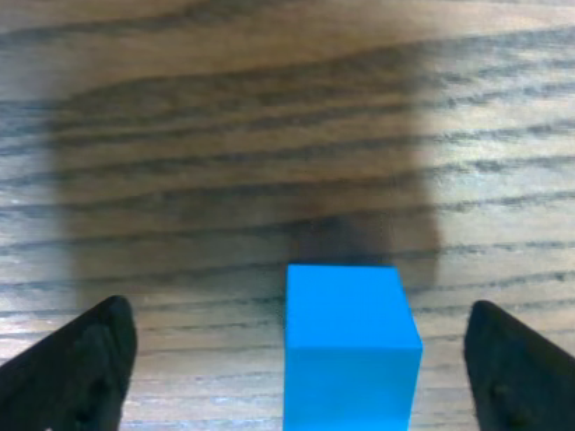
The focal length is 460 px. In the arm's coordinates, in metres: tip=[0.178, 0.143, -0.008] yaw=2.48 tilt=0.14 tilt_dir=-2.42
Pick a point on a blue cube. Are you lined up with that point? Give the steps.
Blue cube: pixel (351, 344)
Where the gripper would land: (298, 324)
Offset right in the image ≈ 0.009 m
Offset up in the image ≈ 0.007 m (as if seen from straight overhead; perspective puts the point's pixel below the landing spot)
Image right, in the arm's axes = (cos(yaw), sin(yaw)) = (cos(2.48), sin(2.48)) = (-0.789, 0.614)
Image up, in the arm's axes = (-sin(yaw), cos(yaw)) = (-0.614, -0.789)
Move = offset right × image right + offset up × image up = 0.009 × (-0.789, 0.614) + 0.007 × (-0.614, -0.789) = (-0.011, 0.000) m
New position = tip + move = (0.178, 0.143) + (-0.011, 0.000) = (0.167, 0.143) m
Distance to move = √((-0.011)² + 0.000²) = 0.011 m
Lined up (within 0.02 m)? 0.011 < 0.02, so yes
